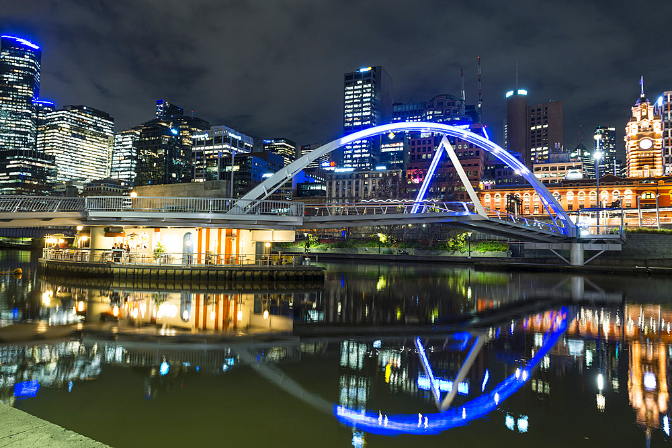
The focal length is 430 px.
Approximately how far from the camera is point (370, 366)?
1218 centimetres

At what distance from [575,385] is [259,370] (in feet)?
26.6

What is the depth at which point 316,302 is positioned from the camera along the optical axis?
80.2 feet

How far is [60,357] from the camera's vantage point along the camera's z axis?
39.7 ft

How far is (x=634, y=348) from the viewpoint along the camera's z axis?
582 inches

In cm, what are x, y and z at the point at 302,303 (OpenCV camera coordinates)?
(-185, 445, 2380)

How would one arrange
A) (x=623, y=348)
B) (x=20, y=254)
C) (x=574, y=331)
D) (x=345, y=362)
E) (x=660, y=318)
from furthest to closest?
(x=20, y=254)
(x=660, y=318)
(x=574, y=331)
(x=623, y=348)
(x=345, y=362)

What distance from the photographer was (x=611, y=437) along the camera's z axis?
309 inches

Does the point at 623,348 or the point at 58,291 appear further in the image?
the point at 58,291

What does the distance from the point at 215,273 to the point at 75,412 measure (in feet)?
79.2

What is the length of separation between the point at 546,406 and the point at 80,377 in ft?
35.8

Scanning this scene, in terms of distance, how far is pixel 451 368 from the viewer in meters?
12.0

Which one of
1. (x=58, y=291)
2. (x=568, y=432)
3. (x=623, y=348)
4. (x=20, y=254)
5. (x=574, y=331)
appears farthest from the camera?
(x=20, y=254)

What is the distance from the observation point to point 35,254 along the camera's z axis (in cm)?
7794

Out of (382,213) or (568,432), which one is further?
(382,213)

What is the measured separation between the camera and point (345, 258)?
78.6 m

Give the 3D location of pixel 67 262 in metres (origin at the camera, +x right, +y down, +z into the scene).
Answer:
(-22.13, 3.21, 35.28)

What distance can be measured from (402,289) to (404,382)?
22.1 metres

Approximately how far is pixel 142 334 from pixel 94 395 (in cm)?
608

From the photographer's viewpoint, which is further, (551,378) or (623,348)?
(623,348)

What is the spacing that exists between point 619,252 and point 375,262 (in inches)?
1322

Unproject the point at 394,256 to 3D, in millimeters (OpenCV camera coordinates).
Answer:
(10173, 5581, 74062)

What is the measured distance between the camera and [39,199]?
114 feet
